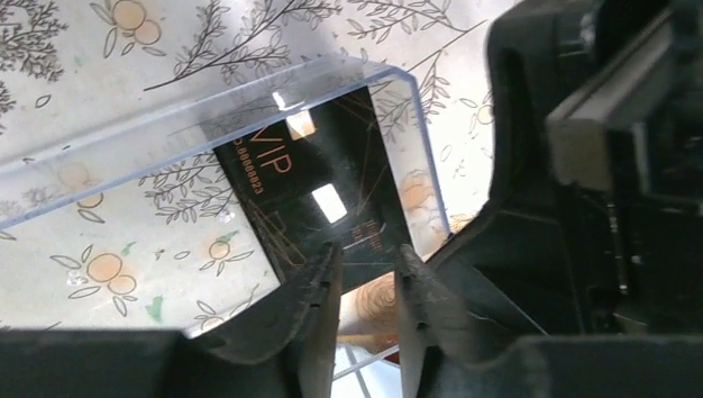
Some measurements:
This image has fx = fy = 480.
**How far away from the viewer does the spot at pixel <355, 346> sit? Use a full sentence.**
Seen from the camera, the spot at pixel <355, 346> lies at a depth of 231 millimetres.

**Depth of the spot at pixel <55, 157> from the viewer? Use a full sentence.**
The depth at the spot at pixel <55, 157> is 172 millimetres.

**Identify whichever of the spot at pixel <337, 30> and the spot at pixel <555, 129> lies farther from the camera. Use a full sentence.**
Ranking the spot at pixel <337, 30> and the spot at pixel <555, 129> by depth, the farther comes out as the spot at pixel <337, 30>.

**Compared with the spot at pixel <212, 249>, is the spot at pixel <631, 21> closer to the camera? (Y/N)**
Y

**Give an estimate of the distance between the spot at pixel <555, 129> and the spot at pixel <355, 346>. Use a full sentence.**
The 3D distance between the spot at pixel <555, 129> and the spot at pixel <355, 346> comes to 195 millimetres.

